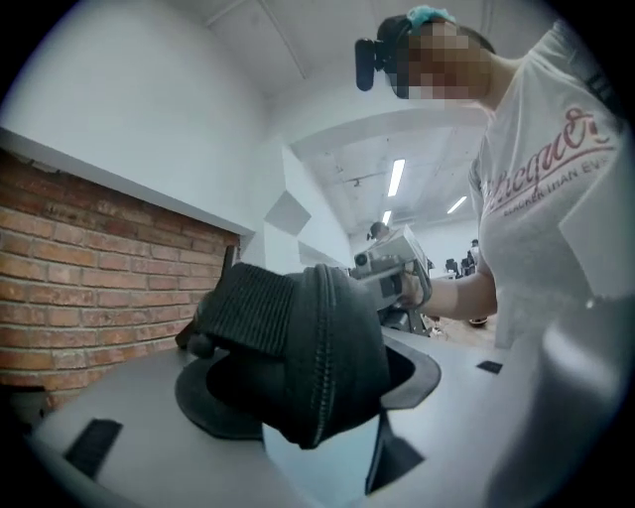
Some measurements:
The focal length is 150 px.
Give me the range from the camera to the surface at (416, 231).
Around 425 cm.
